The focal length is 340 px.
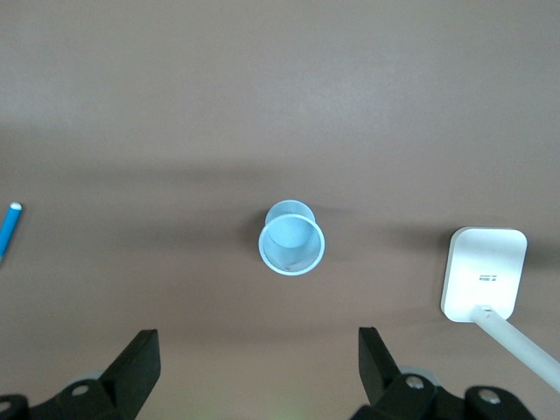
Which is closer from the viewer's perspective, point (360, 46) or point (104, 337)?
point (360, 46)

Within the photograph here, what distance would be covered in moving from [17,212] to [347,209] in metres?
0.538

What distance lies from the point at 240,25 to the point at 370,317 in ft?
1.672

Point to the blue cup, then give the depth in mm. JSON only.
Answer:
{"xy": [290, 239], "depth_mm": 541}

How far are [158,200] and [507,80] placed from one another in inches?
22.11

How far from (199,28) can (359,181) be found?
0.327 metres

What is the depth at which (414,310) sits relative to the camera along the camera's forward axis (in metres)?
0.581

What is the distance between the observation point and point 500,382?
611mm

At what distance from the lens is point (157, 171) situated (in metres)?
0.536

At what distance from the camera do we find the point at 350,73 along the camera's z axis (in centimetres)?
49.6

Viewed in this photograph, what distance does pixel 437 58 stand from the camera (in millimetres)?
488

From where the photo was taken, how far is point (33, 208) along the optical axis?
0.554 m

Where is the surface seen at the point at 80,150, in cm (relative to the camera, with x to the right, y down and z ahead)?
(-31.9, -9.7, 53.1)

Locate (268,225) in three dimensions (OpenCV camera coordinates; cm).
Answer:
(-1.9, 1.9, 45.5)

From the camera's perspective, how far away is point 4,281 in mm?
586

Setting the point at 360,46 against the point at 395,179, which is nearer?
the point at 360,46

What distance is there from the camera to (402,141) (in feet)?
1.695

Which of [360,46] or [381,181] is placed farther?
[381,181]
